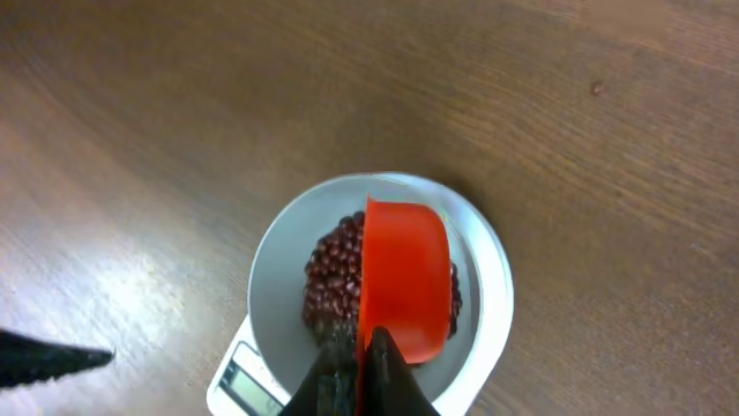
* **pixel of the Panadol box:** Panadol box not visible
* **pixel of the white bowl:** [275, 272]
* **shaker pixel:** No shaker in this image
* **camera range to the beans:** 22 centimeters
